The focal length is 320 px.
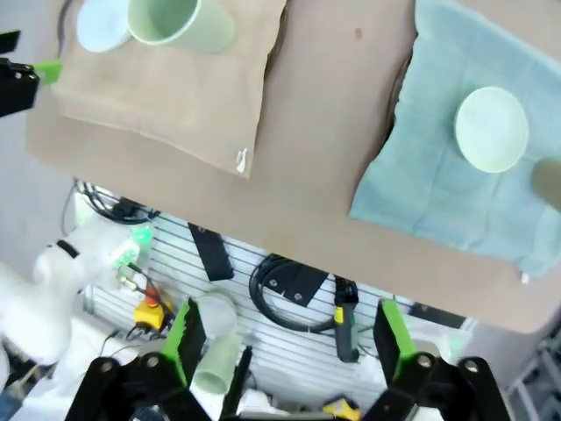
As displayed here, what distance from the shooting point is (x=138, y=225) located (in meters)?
0.679

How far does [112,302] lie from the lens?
2.599 feet

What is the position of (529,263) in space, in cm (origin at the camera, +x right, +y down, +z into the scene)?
(42.9, 7.9, 43.5)

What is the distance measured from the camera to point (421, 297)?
50.0 cm

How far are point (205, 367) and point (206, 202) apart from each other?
0.380 meters

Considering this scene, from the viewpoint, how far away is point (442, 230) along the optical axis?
1.448 feet

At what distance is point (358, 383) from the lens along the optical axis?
0.783 meters

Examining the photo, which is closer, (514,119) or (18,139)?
(514,119)

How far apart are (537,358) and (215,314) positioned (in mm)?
2057

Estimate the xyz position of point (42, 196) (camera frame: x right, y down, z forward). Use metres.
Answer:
(-1.464, -0.129, 1.528)

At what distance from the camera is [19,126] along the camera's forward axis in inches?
54.95

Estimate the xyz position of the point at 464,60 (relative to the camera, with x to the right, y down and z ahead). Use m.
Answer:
(0.248, -0.218, 0.352)

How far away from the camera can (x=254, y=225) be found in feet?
1.623

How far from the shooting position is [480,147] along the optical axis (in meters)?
0.354

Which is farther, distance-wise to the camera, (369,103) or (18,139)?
(18,139)

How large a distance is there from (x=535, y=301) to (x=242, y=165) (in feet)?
1.982

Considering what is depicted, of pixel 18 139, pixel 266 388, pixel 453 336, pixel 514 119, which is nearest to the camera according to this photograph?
pixel 514 119

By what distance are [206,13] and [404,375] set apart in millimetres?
327

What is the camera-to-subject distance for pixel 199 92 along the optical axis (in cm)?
41.8

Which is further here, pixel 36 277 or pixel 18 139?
pixel 18 139

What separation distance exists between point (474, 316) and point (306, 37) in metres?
0.549

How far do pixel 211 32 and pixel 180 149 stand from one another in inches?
8.10

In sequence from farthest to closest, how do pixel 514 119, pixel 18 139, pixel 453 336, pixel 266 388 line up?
pixel 18 139 → pixel 266 388 → pixel 453 336 → pixel 514 119
